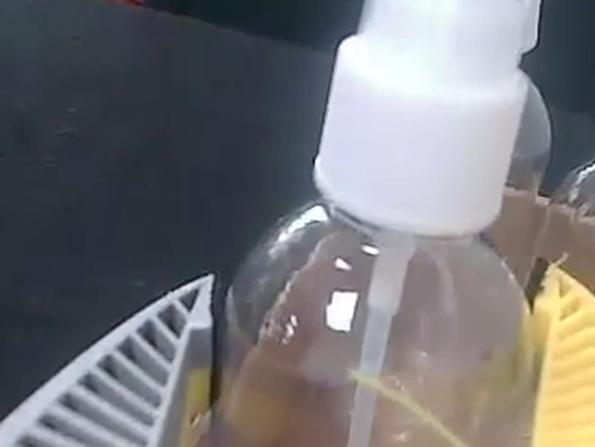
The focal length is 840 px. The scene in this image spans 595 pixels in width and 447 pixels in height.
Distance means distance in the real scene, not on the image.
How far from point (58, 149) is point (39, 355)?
0.443 feet

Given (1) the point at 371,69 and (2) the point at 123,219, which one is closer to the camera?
(1) the point at 371,69

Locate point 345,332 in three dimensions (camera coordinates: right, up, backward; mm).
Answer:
(6, -14, -106)

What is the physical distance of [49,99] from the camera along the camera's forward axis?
429 millimetres

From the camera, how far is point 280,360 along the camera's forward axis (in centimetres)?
10.9

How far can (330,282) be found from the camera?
10.8cm

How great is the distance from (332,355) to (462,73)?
1.52 inches

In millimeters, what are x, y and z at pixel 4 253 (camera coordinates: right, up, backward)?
(-109, -11, -323)

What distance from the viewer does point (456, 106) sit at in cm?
9.7

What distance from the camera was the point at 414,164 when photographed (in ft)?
0.328

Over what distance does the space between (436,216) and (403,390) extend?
2.3 cm

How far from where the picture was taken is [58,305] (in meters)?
0.300

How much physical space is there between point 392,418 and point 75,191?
276 millimetres

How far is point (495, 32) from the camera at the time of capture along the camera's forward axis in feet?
0.312

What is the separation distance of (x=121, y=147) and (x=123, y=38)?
0.456 feet

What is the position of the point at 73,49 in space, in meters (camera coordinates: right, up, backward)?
(-0.129, 0.101, -0.487)

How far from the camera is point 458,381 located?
0.352ft

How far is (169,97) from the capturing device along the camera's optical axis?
44.1 cm

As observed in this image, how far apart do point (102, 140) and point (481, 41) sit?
1.058 feet
